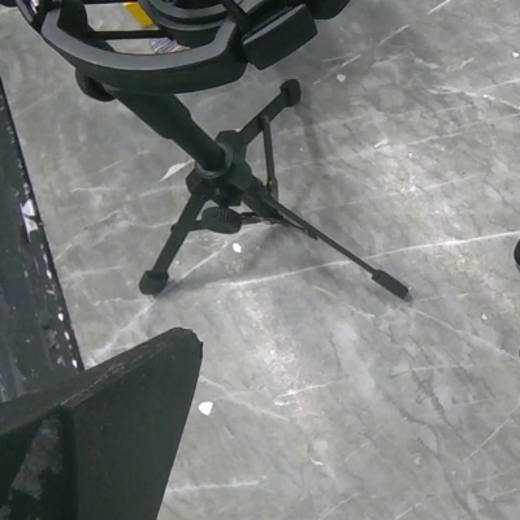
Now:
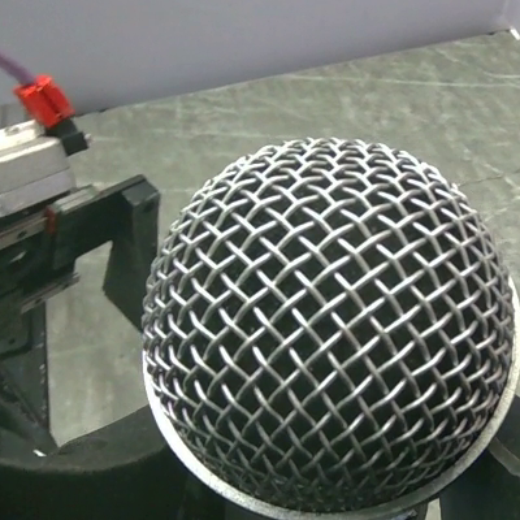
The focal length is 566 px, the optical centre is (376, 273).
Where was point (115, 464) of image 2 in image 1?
on the gripper
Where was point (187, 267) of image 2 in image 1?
moved
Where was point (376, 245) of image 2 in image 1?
out of view
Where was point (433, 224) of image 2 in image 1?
moved
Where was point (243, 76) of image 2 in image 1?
out of view
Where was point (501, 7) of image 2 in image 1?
out of view
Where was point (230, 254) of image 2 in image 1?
out of view
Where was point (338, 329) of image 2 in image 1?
out of view
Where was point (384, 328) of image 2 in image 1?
moved
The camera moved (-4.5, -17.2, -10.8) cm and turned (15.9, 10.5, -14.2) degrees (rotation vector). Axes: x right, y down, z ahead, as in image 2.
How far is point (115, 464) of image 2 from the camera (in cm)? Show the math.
In image 1: it moves with the camera, so can't triangulate
Depth: about 6.2 cm
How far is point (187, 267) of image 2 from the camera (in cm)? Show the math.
In image 1: it moved, so can't triangulate
Depth: about 7.3 cm
